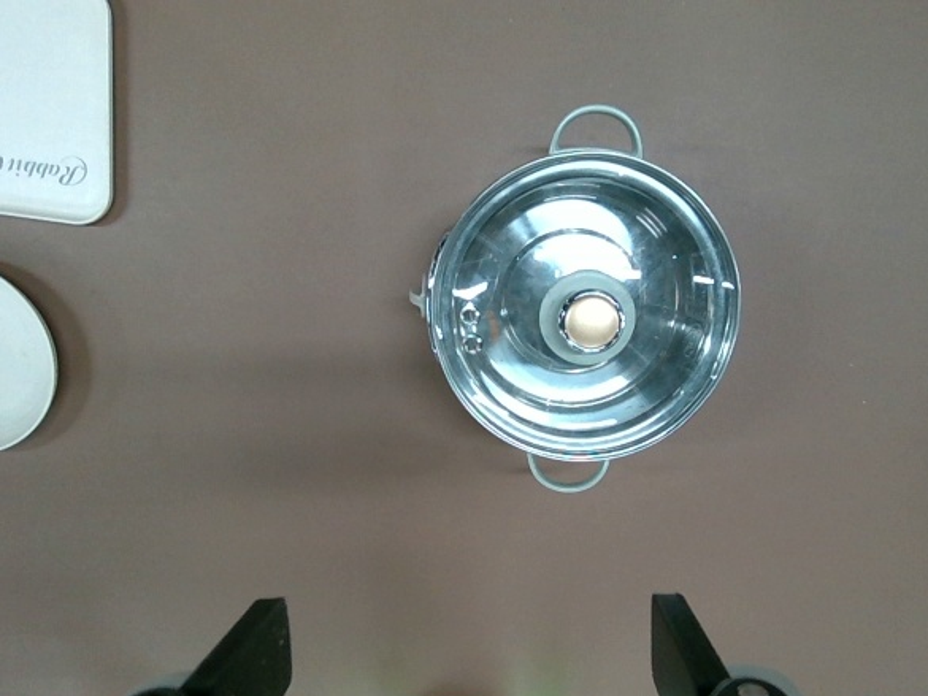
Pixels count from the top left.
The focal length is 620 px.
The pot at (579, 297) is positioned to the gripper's right.
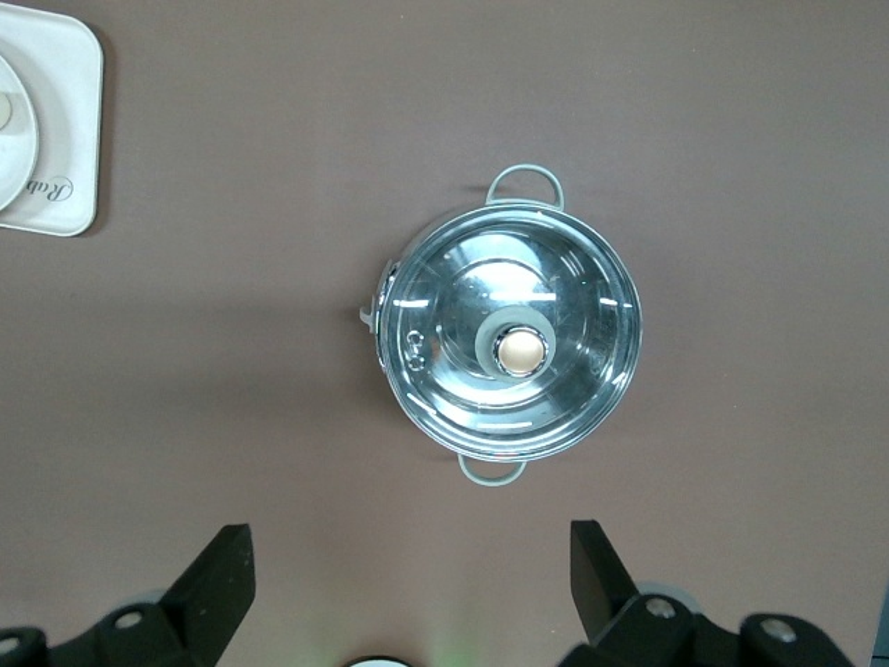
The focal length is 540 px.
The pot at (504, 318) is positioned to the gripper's right.
